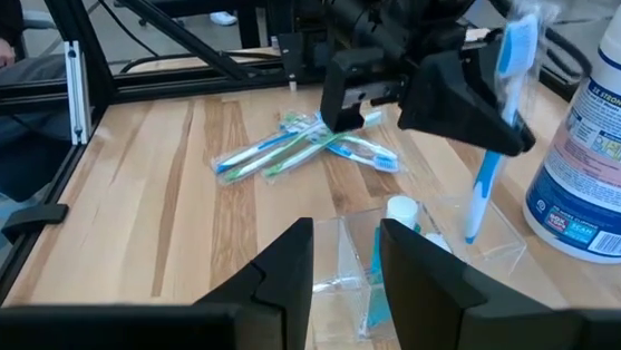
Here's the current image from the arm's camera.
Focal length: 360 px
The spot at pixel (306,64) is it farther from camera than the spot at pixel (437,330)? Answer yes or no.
yes
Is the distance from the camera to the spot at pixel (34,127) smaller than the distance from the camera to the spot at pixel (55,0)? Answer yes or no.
no
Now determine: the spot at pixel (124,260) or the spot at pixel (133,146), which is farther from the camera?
spot at pixel (133,146)
